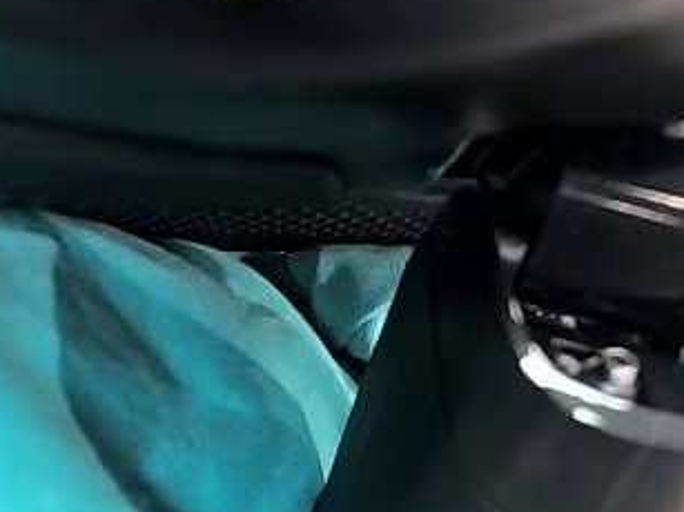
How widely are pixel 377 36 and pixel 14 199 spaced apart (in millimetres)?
52

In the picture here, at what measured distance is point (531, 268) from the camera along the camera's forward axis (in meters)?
0.078

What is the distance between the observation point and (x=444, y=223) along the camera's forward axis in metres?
0.086

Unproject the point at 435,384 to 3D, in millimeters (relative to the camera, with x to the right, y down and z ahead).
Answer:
(11, 15, 76)

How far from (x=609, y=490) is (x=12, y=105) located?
0.074 metres

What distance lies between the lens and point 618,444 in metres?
0.067

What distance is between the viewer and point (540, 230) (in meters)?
0.077

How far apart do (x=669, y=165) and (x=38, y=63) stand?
6.7cm

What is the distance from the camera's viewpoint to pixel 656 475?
0.068m

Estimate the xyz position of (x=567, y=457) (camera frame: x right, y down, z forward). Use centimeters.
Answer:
(2.3, 2.0, 6.8)

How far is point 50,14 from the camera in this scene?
0.212 ft

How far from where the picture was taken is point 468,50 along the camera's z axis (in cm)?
6.7

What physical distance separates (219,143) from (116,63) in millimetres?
14

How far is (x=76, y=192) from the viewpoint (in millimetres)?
88

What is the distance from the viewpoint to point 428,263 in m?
0.083

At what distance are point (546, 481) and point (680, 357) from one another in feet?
0.085

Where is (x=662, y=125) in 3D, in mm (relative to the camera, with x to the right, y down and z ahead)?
(34, -13, 80)
